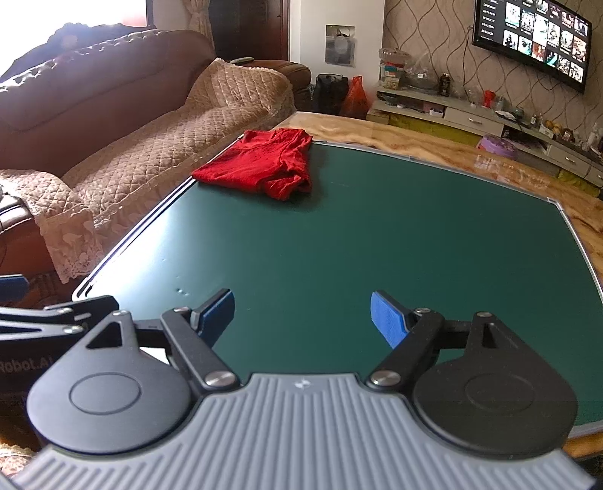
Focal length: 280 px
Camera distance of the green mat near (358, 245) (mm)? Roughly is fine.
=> 407 millimetres.
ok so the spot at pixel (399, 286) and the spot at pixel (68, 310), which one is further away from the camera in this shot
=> The spot at pixel (399, 286).
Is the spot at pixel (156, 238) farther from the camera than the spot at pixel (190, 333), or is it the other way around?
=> The spot at pixel (156, 238).
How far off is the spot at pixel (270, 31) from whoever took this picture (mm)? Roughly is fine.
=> 2256 millimetres.
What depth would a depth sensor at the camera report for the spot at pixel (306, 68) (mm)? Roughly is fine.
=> 1522 millimetres.
